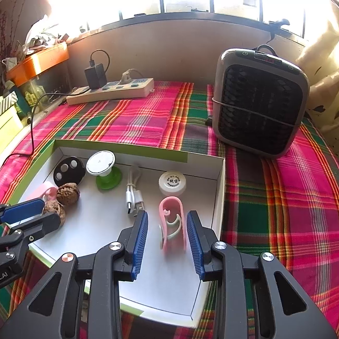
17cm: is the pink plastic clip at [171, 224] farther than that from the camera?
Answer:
no
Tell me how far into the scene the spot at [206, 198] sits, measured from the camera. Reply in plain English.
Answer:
Somewhere near 16.1cm.
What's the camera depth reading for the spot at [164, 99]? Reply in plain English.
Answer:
32.7cm.
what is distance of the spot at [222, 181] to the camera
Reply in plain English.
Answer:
13.7cm.
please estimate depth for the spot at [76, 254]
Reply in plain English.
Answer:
It's roughly 12.4cm from the lens.
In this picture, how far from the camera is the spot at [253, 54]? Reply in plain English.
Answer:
Somewhere near 12.2cm.
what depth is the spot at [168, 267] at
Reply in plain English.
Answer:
It's 11.9cm away.
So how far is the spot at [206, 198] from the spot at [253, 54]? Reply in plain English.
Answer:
Roughly 16.6cm.
